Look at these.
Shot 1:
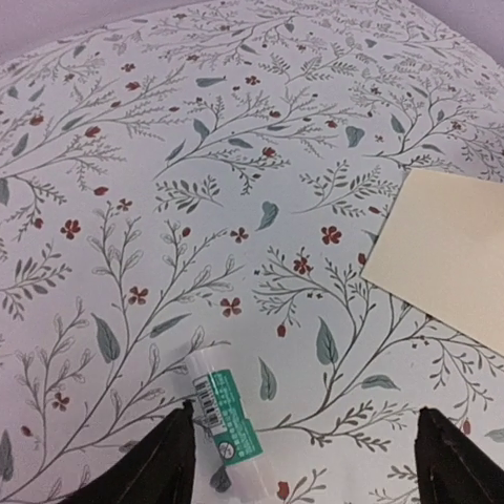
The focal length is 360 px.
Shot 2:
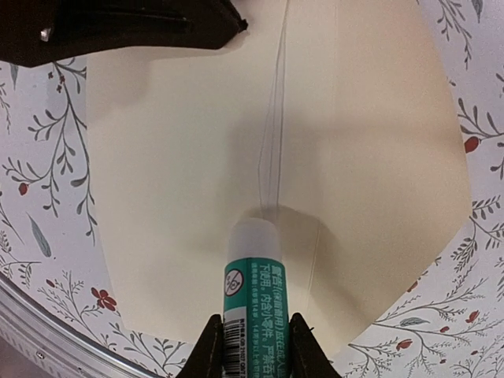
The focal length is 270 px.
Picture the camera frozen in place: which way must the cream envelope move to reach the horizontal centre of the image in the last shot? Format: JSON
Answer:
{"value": "left"}
